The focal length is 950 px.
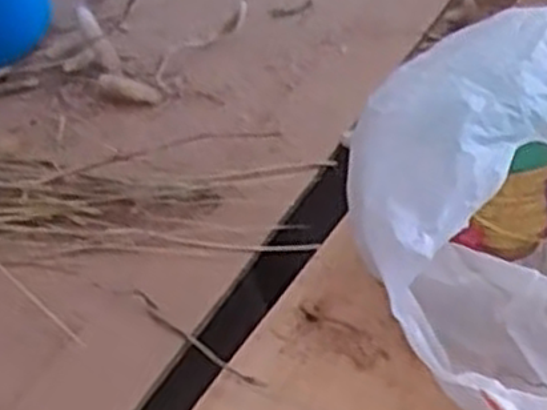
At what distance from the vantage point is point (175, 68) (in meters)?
0.724

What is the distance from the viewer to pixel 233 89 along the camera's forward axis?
0.703 m

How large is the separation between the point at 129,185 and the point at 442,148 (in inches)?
9.64

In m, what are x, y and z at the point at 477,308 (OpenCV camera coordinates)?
(0.108, 0.055, 0.496)

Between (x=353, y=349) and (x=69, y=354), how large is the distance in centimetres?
15.6

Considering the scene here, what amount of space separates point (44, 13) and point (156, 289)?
0.316 meters

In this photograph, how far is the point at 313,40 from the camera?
73.9 cm

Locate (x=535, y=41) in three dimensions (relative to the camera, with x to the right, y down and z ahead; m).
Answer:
(0.137, -0.086, 0.486)

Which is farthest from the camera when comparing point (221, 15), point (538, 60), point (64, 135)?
point (221, 15)

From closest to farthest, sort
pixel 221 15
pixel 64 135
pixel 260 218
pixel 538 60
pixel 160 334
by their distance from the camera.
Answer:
pixel 538 60 → pixel 160 334 → pixel 260 218 → pixel 64 135 → pixel 221 15

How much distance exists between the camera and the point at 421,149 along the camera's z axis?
1.480ft

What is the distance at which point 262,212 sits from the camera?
0.602 metres

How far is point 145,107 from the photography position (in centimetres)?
70.6

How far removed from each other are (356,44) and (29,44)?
9.91 inches

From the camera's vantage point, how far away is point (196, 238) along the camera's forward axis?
1.949 feet

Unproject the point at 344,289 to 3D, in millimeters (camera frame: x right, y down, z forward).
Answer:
(44, 52, 582)

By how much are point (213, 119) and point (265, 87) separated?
4.9 cm

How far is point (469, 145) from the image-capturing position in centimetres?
44.4

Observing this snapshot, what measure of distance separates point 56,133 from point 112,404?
24.9cm

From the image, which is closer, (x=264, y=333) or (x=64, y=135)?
(x=264, y=333)

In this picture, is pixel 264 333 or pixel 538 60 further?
pixel 264 333

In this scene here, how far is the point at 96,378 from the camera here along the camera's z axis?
1.695 ft

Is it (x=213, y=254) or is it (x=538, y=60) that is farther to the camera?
(x=213, y=254)
